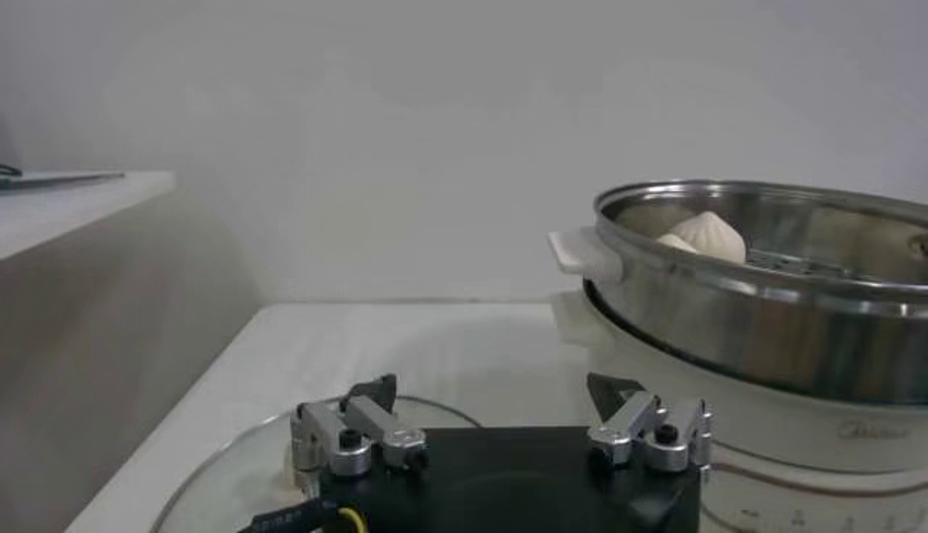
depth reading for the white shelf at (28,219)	39 cm
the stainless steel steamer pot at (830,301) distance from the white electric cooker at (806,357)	4 cm
